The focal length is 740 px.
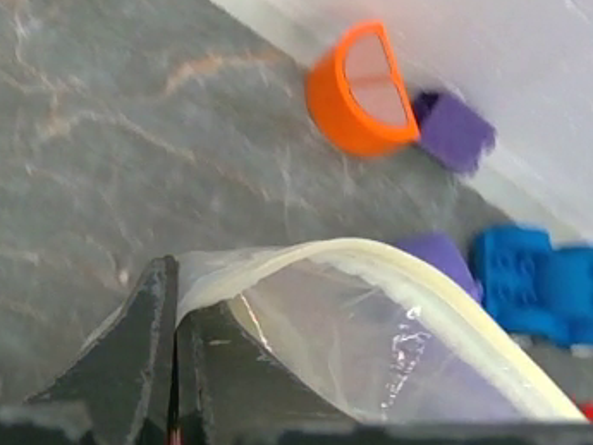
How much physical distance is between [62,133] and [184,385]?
259 mm

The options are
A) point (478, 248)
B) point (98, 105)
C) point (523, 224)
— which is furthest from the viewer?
point (523, 224)

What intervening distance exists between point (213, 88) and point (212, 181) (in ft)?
0.162

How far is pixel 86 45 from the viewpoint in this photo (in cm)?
33.9

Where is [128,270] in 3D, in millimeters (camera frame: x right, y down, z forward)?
(-75, 21, 323)

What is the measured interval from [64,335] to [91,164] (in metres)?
0.078

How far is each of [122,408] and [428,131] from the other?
1.144 ft

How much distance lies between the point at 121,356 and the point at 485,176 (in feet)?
1.237

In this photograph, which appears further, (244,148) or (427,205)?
(427,205)

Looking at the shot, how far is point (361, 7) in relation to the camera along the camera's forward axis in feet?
1.301

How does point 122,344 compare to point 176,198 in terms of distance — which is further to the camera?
point 176,198

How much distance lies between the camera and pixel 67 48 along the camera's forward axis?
334 mm

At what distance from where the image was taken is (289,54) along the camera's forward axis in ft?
1.302

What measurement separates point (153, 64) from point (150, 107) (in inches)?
0.91

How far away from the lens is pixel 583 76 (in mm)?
385

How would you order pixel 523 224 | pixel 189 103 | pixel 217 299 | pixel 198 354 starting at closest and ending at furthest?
pixel 198 354 < pixel 217 299 < pixel 189 103 < pixel 523 224

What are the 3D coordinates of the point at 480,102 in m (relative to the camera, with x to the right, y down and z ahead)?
(0.099, -0.067, 0.425)

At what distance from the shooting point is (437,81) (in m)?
0.421

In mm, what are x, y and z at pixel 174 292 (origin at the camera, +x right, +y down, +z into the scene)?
(-21, 12, 124)

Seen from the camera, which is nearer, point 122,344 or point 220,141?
point 122,344

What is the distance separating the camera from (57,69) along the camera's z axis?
0.329 metres

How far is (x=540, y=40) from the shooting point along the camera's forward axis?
0.376 meters

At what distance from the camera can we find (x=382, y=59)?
38.4 cm
